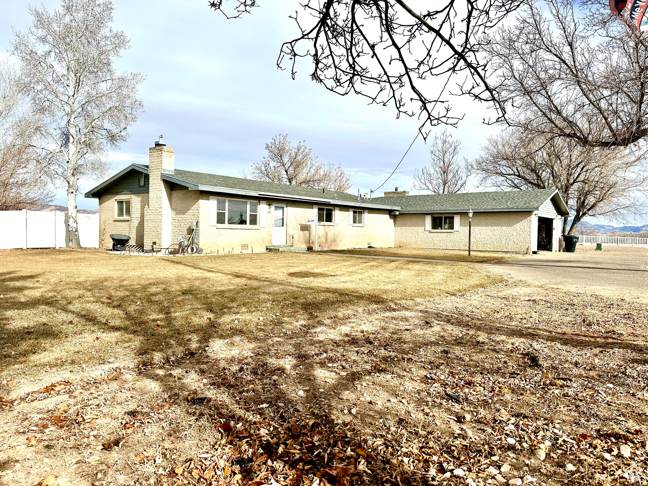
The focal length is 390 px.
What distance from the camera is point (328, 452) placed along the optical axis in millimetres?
2371

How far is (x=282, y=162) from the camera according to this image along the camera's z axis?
134 ft

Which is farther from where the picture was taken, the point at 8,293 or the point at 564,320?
the point at 8,293

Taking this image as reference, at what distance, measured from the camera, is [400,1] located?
105 inches

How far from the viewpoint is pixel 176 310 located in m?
6.05

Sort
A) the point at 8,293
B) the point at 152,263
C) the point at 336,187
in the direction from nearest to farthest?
the point at 8,293 → the point at 152,263 → the point at 336,187

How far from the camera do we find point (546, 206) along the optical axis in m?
23.6

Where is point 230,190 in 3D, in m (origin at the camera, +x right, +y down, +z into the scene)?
(-4.06, -2.29, 16.91)

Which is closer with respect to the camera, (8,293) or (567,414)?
(567,414)

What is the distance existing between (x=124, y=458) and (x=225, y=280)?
6.96m

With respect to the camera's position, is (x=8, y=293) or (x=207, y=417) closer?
(x=207, y=417)

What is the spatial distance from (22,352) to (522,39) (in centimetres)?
1039

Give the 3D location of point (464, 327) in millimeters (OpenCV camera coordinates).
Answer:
(1923, 1146, 5305)

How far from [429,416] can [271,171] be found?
1582 inches

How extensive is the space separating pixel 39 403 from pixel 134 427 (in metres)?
0.96

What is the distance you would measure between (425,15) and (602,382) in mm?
3375

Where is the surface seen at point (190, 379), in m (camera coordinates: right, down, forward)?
(-1.18, 1.21, 3.45)

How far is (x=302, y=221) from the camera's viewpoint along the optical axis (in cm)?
2127

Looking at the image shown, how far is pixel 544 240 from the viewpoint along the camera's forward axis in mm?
27031

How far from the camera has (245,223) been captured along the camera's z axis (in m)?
18.5

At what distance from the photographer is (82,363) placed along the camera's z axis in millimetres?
3850

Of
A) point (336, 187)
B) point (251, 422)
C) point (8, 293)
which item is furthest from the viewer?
point (336, 187)

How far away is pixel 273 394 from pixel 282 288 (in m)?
5.08
